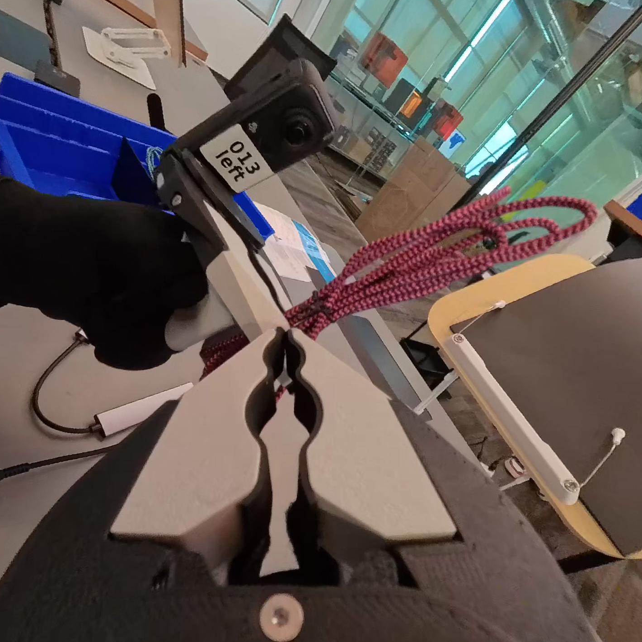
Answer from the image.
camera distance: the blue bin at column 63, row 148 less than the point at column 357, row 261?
nope
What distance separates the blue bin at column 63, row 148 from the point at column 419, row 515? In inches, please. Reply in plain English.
Measured in 3D, the distance from the blue bin at column 63, row 148 to the point at column 419, row 515 is 24.2 inches.
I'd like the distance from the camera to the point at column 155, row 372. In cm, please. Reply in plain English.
The point at column 155, row 372 sits 36.9 centimeters from the camera.
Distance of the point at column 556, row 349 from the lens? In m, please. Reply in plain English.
From the viewpoint of this photo, the point at column 556, row 349 is 0.467 meters away.
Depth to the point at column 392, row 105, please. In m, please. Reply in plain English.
Relative to the camera, the point at column 392, row 105 sits at a depth of 5.481 meters.
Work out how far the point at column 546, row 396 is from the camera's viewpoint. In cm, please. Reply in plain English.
From where the picture was taken, the point at column 546, row 396 is about 43.2 centimeters away.
